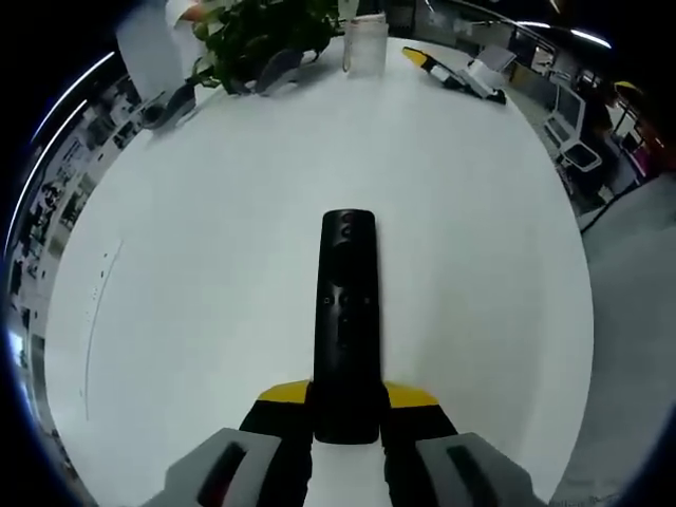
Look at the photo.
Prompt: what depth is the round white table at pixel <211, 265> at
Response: Approx. 15.6 centimeters

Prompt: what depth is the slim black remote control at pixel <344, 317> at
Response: Approx. 11.5 centimeters

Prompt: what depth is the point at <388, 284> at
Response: Approx. 14.4 centimeters

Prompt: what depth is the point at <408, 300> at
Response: Approx. 13.9 centimeters

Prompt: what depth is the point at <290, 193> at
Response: Approx. 18.0 centimeters

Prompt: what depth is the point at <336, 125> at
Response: Approx. 22.4 centimeters

